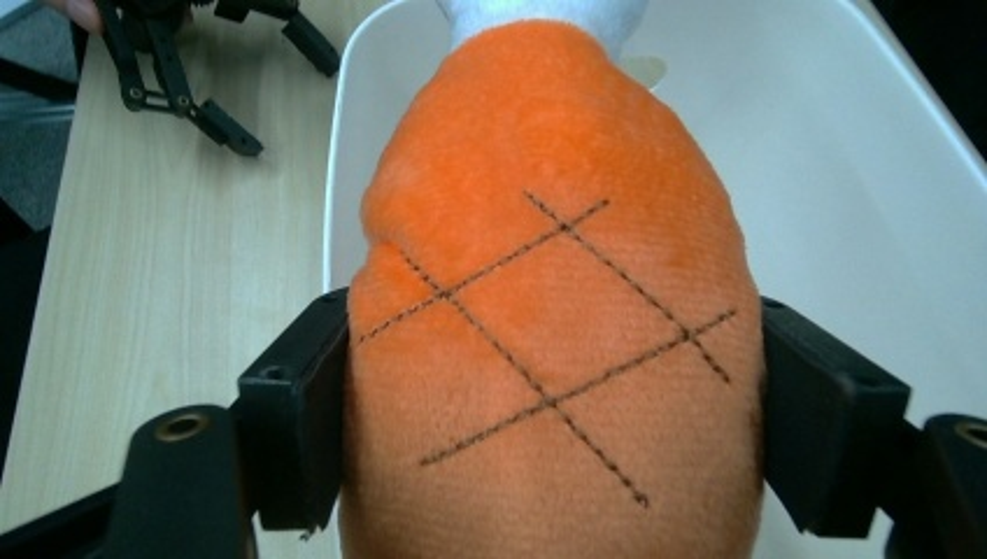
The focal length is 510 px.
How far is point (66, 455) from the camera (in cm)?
25.3
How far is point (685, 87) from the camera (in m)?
0.253
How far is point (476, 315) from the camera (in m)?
0.070
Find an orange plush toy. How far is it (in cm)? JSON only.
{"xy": [552, 390], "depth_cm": 6.6}
